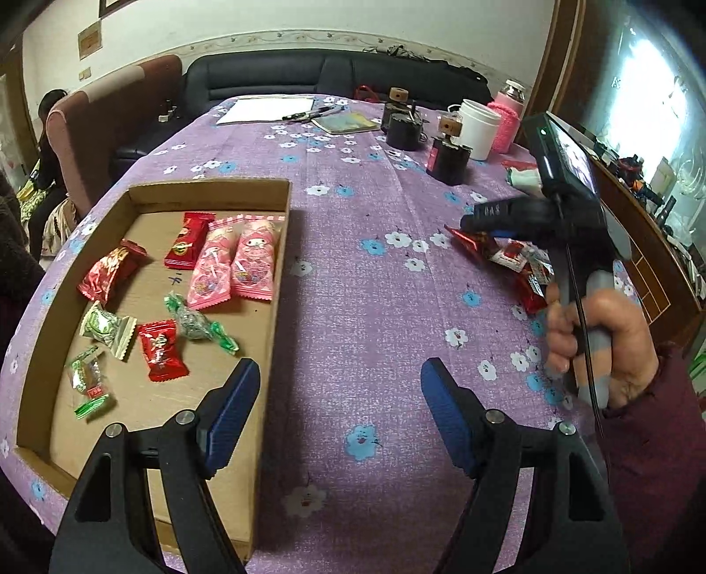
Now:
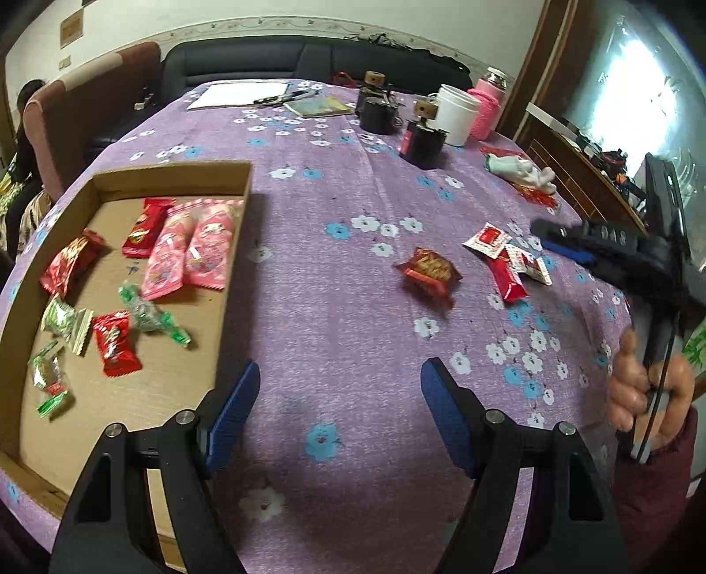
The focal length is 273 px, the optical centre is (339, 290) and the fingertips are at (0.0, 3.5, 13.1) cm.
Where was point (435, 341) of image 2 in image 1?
[464, 350]
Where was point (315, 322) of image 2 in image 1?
[355, 332]
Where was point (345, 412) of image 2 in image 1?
[383, 415]
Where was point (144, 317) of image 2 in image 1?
[193, 326]
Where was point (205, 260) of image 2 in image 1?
[251, 273]
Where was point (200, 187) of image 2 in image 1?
[239, 202]
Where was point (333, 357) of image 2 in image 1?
[371, 365]
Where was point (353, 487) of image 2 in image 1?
[389, 485]
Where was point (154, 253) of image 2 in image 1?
[199, 265]
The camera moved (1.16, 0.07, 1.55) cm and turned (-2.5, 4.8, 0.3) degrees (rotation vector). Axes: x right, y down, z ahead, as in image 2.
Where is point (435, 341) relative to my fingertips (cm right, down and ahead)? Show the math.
Match in image 1: (464, 350)
Lens distortion: small
Corrected for the turn = (464, 350) rotated by (2.5, -4.8, -0.3) degrees = (437, 335)
Shift in y = 335 - 341 = -6 px, too small to triangulate
Depth: about 18.9 cm
Right of the camera: about 7.1 cm
Down from the camera: about 3.8 cm
Offset = (right, down, depth) - fingertips = (7.1, 3.8, 18.9) - (0.0, 3.5, 13.1) = (7.1, 0.3, 5.8) cm
Between the fingers? no
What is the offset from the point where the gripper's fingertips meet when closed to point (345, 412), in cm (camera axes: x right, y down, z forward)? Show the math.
Match in image 1: (383, 415)
Lens distortion: too large to triangulate
Depth: about 15.1 cm
Right of the camera: about 0.4 cm
Down from the camera: about 7.3 cm
Offset = (right, down, depth) - fingertips = (0.4, 7.3, 15.1) - (0.0, 3.5, 13.1) = (0.4, 3.8, 2.0) cm
Between the fingers? no
